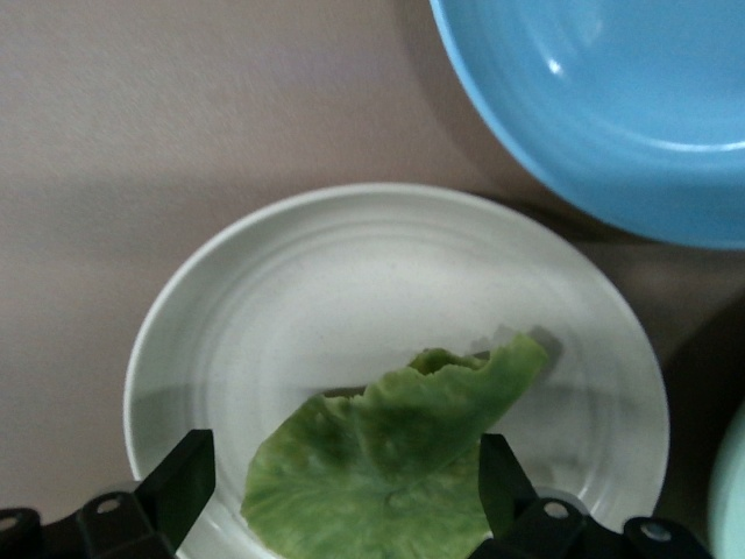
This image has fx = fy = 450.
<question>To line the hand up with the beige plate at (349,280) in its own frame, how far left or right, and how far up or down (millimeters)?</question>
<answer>Right 1 mm, then up 63 mm.</answer>
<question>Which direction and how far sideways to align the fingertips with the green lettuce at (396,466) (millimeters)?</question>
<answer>Right 18 mm.</answer>
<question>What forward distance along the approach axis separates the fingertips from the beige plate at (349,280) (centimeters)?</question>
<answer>About 1.0 cm.</answer>
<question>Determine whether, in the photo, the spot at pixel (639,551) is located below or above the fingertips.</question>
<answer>Below.</answer>
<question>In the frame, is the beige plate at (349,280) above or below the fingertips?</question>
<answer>Above.</answer>
